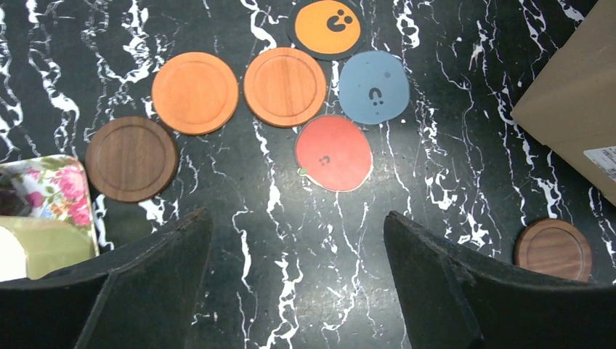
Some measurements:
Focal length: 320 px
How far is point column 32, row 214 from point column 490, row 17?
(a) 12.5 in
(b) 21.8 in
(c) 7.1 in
b
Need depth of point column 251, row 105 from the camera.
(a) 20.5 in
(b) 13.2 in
b
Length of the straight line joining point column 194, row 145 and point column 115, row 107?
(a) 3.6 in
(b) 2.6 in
a
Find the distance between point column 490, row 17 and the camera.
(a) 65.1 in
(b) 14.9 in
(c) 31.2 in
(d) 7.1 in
b
